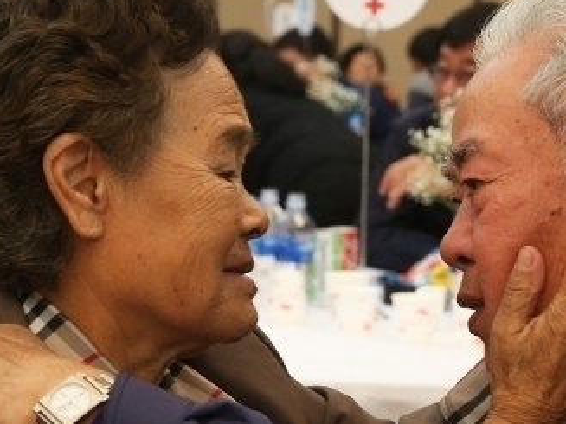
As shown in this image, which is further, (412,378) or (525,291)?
(412,378)

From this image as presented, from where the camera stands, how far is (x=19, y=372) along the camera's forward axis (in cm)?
141

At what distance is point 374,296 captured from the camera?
384 centimetres

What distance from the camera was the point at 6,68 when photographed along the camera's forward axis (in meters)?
1.54

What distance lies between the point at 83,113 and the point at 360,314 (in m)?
2.30

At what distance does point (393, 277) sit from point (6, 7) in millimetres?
2733

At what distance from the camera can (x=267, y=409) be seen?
1.85 meters

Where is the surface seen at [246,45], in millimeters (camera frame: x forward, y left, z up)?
(7356, 159, 731)

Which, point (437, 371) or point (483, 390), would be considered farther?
point (437, 371)

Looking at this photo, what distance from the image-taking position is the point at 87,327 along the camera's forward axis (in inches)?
64.2

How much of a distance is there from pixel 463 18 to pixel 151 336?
4034 millimetres

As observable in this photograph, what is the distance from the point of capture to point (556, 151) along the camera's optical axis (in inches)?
61.4

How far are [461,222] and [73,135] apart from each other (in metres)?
0.39

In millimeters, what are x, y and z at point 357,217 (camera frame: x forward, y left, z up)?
(5922, -266, -19)

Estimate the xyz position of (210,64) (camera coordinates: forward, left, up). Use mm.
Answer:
(1661, 72, 146)

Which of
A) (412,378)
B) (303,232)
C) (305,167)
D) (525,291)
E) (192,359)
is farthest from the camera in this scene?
(305,167)

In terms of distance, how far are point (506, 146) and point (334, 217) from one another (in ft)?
14.2

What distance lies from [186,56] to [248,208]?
17 centimetres

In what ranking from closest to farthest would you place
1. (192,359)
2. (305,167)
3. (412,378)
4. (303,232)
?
(192,359), (412,378), (303,232), (305,167)

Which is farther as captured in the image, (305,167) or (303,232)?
(305,167)

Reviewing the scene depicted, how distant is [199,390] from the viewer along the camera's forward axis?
70.9 inches

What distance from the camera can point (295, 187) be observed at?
6.01m

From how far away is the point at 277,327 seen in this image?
3828 millimetres
